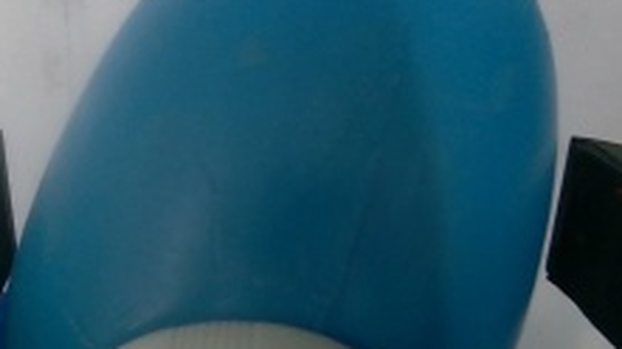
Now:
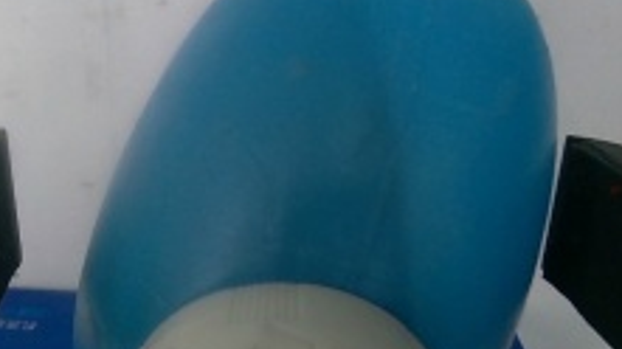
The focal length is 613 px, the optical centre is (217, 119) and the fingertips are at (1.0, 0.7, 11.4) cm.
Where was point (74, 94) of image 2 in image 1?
[32, 86]
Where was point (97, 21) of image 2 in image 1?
[55, 8]
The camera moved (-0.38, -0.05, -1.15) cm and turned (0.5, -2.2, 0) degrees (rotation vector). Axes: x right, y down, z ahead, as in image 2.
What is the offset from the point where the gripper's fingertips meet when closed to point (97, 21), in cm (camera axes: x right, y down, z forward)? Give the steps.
Match in image 1: (55, 8)
Lens distortion: small
Corrected for the turn = (55, 8) rotated by (-0.5, 2.2, 0) degrees = (80, 15)
Shift in x = 80 - 97 = -17 px
Pixels from centre = 80 - 217 = -137 px
Depth = (focal length × move right - pixels from centre × move ahead) / shift = (613 × (-0.38) - (-137) × (-1.15)) / (-17) = (-232.94 - 157.55) / (-17) = -390.49 / (-17) = 23.0 cm
Right of the camera = (x - centre x) × depth / focal length = (97 - 217) × 23.0 / 613 = -4.5 cm
Down from the camera = (y - centre y) × depth / focal length = (21 - 119) × 23.0 / 613 = -3.7 cm
From the fingertips = (right, down, depth) - fingertips = (-4.5, -3.7, 23.0) - (1.0, 0.7, 11.4) = (-5.5, -4.4, 11.6) cm
Between the fingers? no
